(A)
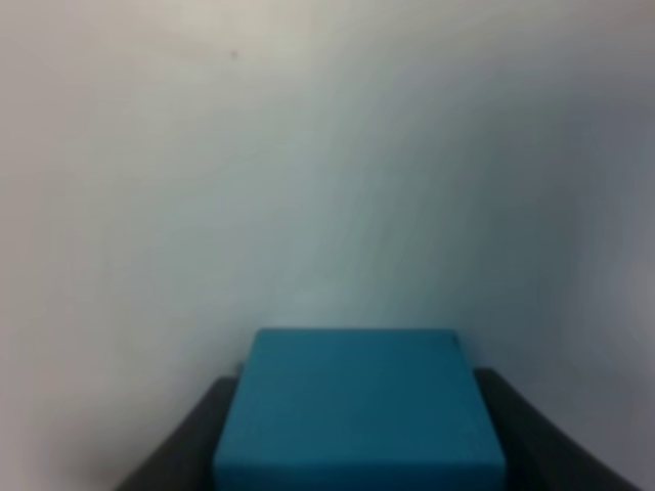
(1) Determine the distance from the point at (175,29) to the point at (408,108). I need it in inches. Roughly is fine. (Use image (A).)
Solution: 2
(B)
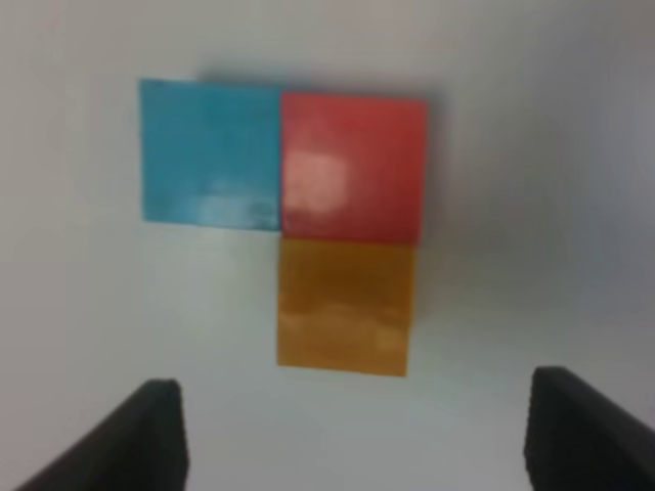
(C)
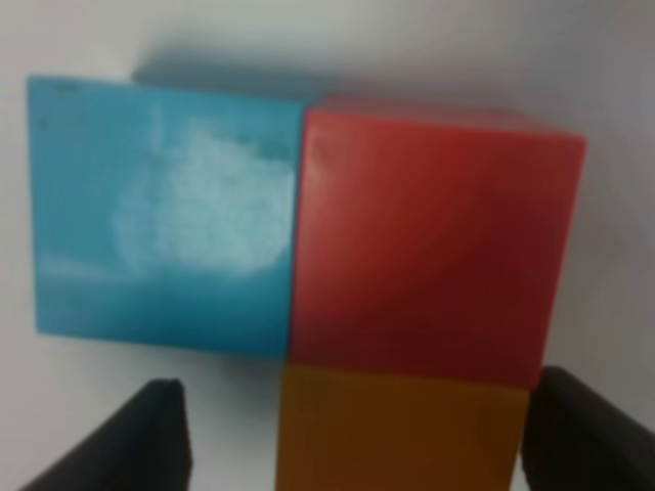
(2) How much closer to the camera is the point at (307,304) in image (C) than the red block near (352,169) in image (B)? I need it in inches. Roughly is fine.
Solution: 3
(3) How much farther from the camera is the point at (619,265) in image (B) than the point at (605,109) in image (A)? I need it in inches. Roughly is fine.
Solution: 4
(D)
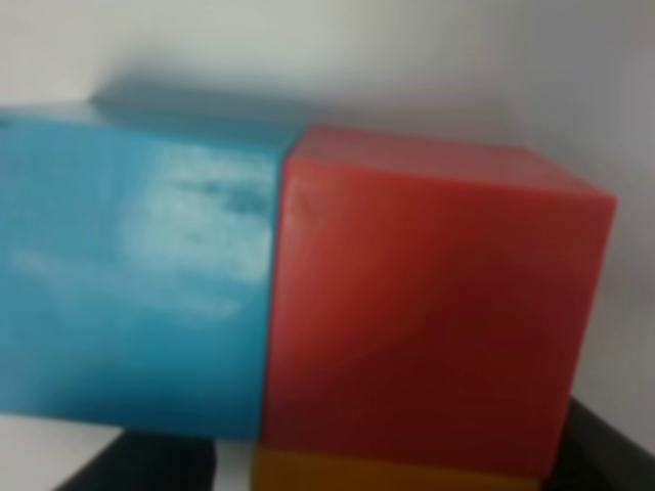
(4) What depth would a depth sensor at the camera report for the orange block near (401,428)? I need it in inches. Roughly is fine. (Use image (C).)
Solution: 4
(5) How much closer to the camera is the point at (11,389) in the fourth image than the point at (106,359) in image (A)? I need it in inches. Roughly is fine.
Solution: 2
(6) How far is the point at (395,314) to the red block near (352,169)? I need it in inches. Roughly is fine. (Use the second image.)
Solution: 2
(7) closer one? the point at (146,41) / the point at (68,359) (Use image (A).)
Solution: point at (146,41)
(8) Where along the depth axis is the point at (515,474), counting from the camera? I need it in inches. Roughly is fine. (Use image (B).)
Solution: 10
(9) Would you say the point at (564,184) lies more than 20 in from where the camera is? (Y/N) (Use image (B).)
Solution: N
